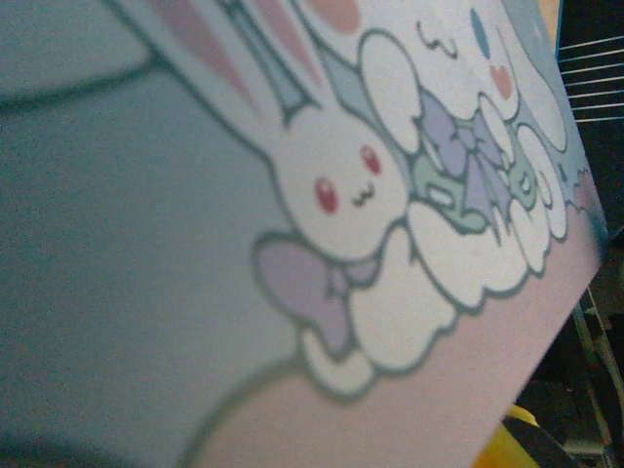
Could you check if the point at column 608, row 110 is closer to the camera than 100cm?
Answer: yes
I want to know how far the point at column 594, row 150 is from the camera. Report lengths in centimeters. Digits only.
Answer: 56.7
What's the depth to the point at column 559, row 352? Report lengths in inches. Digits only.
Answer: 4.8
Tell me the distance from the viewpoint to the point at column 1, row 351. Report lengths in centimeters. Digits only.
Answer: 2.1
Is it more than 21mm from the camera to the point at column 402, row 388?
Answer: yes
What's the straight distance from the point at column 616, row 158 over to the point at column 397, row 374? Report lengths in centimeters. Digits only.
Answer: 68.6
